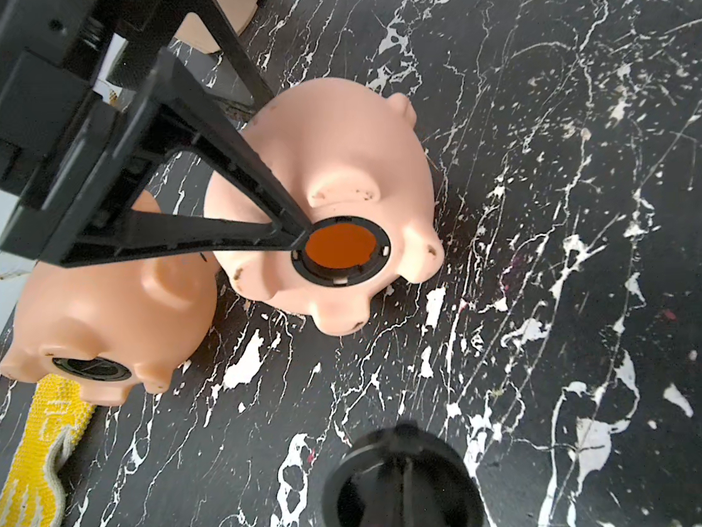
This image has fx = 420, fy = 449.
Move the end effector until it points at the pale piggy bank seen at (343, 154) — how far in each direction, sideways and vertical (cm)?
Answer:
Left by 3 centimeters, up by 4 centimeters.
tcp to the pale piggy bank seen at (343, 154) along the approach axis, how far
In cm, please.
Answer:
Approximately 10 centimeters.
